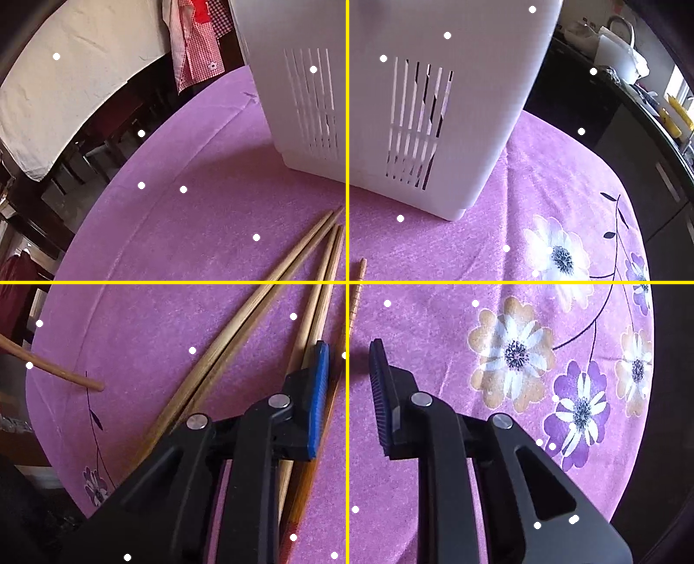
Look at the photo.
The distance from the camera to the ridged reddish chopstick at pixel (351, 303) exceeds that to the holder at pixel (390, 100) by 4.3 centimetres.
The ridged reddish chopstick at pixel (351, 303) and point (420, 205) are 7.4 centimetres apart.
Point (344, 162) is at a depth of 14.8 centimetres.
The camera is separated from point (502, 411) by 11.2 centimetres.
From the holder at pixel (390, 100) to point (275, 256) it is 10.4 centimetres.
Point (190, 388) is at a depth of 12.2 centimetres.
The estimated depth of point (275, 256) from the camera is 15.2 centimetres.
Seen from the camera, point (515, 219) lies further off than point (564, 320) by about 2.9 centimetres.
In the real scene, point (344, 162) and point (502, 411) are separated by 16.8 centimetres, point to point.
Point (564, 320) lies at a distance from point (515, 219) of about 7.7 centimetres.
